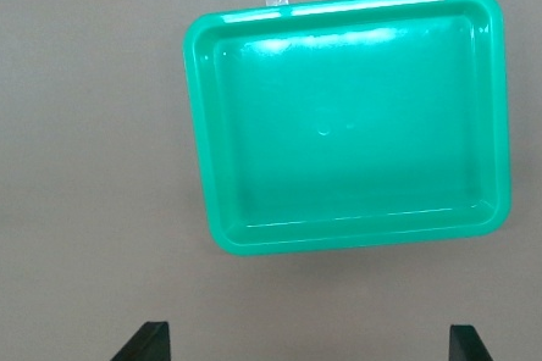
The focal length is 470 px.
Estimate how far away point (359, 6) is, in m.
0.485
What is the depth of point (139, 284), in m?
0.572
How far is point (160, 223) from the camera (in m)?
0.556
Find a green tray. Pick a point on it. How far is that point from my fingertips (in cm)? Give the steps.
Where the fingertips would meet: at (311, 334), depth ~ 16.4 cm
Green tray: at (352, 116), depth ~ 52.7 cm
Ahead = object depth - fingertip depth = 52.7 - 16.4 = 36.3 cm
Right of the fingertips ~ 2.3 cm
Down from the fingertips ~ -10.5 cm
Straight-line distance = sqrt(ahead**2 + right**2 + down**2) = sqrt(36.3**2 + 2.3**2 + (-10.5)**2) = 37.9 cm
